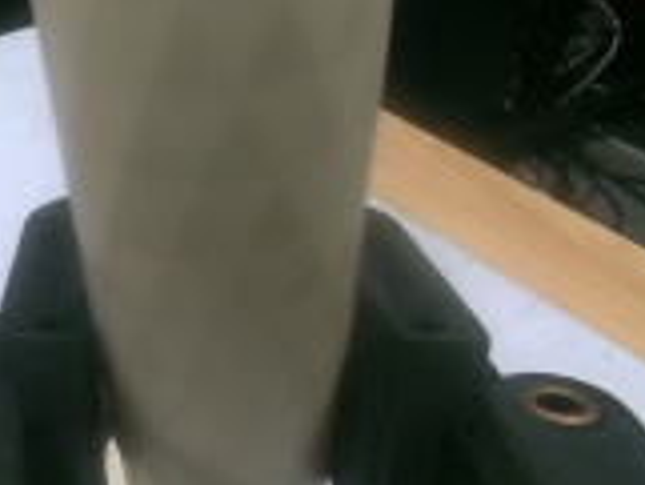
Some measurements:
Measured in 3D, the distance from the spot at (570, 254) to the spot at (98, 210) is 37 centimetres.
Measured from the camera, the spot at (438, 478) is 8 centimetres away.
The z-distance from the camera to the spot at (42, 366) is 7 centimetres.
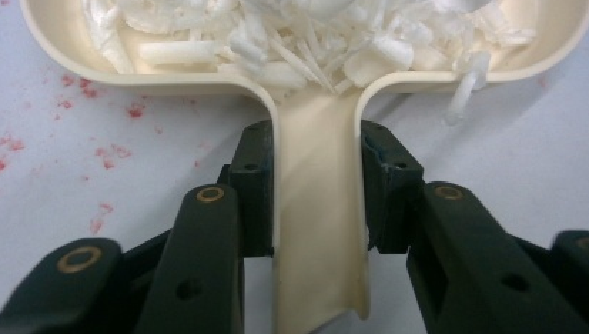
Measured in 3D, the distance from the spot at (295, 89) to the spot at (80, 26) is 7 centimetres.
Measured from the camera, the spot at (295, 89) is 9 centimetres away.
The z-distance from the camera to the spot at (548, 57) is 9 centimetres.
